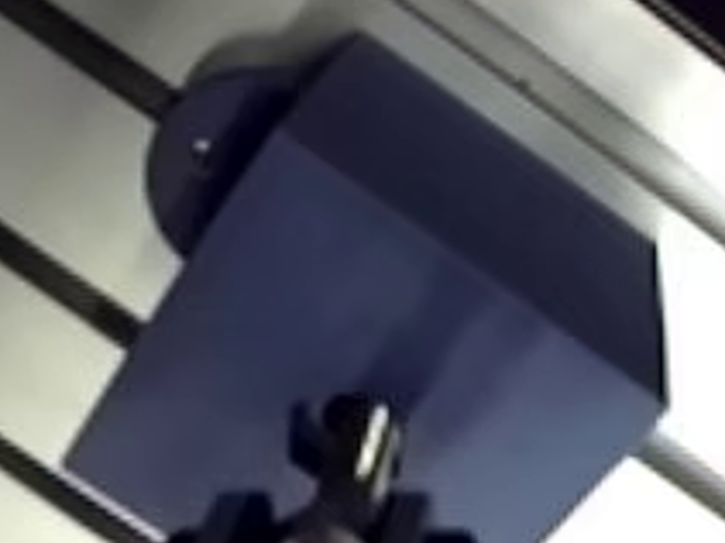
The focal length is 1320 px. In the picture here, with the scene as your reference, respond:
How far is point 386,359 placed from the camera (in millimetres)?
205

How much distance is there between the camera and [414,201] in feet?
0.67

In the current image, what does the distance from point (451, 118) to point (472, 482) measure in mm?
72

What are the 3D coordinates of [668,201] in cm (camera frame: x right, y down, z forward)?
(6.2, -1.5, 26.2)

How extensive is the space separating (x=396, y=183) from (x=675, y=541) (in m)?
0.13

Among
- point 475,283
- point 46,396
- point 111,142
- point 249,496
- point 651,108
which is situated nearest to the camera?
point 249,496

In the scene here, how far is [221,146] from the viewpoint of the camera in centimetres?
26.2

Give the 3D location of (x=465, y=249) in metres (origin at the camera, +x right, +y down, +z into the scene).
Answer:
(0.016, -0.003, 0.202)

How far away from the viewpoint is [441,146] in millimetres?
231

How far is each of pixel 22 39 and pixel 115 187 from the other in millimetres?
38

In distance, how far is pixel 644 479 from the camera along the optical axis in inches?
11.18

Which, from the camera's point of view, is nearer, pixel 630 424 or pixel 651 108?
pixel 630 424

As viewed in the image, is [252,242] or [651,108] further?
[651,108]

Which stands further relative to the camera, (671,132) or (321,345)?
(671,132)

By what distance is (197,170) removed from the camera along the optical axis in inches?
10.43

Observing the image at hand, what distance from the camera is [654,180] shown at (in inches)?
10.33

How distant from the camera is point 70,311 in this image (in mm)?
296

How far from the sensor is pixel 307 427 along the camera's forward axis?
212 millimetres

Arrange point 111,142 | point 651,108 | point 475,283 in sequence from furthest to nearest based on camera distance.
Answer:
point 111,142 → point 651,108 → point 475,283

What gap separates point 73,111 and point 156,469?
0.09 metres

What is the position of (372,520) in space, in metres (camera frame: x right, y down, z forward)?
(0.001, 0.033, 0.175)

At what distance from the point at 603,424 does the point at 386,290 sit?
0.04 meters
